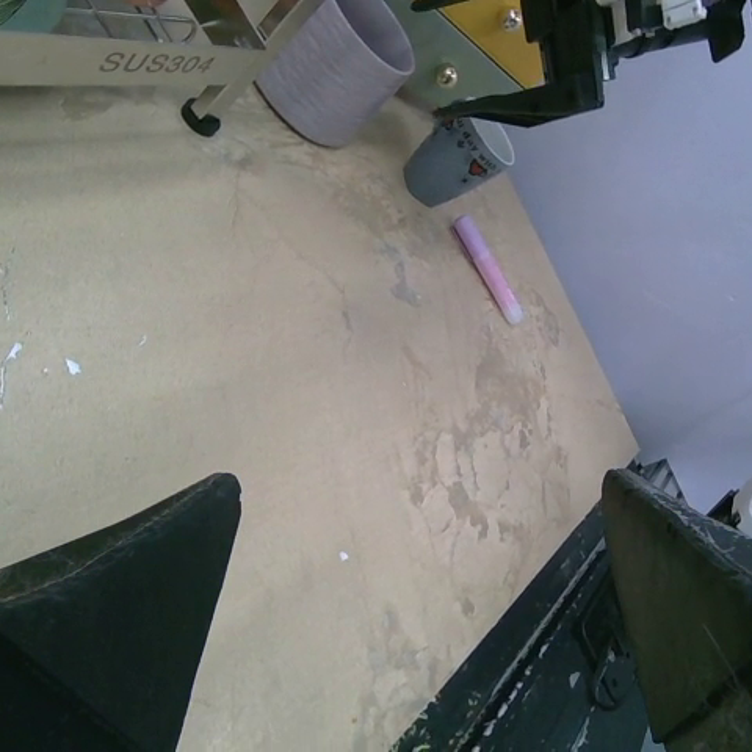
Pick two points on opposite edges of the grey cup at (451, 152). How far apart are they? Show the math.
Actual size ≈ 6.3 cm
Edges: (436, 124), (471, 188)
Size in pixels = sqrt((471 - 436)^2 + (188 - 124)^2) = 73 px
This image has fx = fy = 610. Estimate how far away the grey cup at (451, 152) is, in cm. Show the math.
Depth = focal length * actual size / size in pixels = 610 * 6.3 / 73 = 52.6 cm
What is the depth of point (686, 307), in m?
0.76
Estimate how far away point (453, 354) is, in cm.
51.3
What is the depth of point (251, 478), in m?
0.31
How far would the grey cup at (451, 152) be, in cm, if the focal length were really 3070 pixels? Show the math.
Depth = focal length * actual size / size in pixels = 3070 * 6.3 / 73 = 264.9 cm
